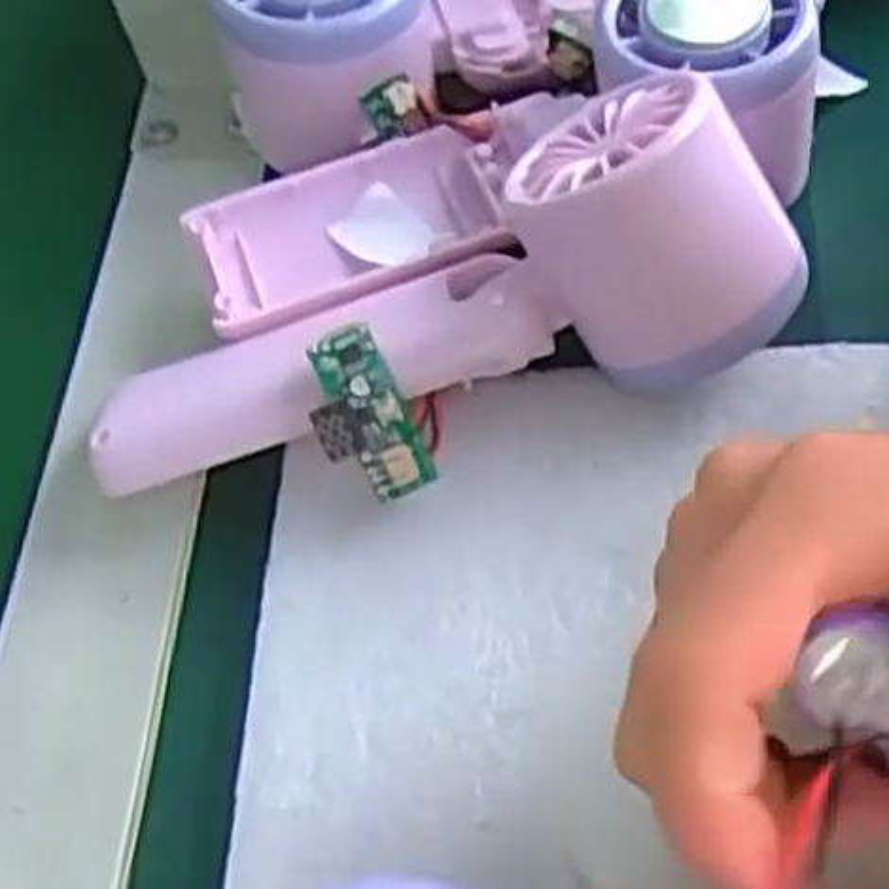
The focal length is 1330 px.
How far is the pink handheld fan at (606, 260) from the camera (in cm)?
30.3
